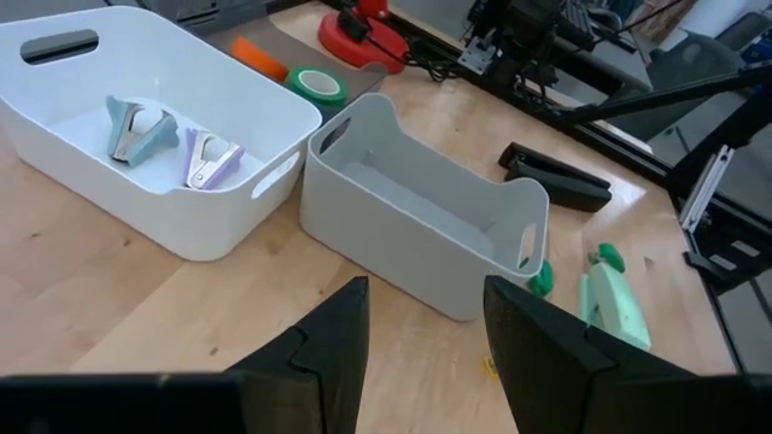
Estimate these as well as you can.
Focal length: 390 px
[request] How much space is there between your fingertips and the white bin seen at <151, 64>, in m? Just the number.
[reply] 0.364
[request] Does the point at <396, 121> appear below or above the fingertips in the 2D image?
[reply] above
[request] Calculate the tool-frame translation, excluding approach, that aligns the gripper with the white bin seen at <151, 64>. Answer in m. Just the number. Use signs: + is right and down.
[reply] (-0.225, -0.069)
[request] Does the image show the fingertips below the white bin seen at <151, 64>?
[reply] yes
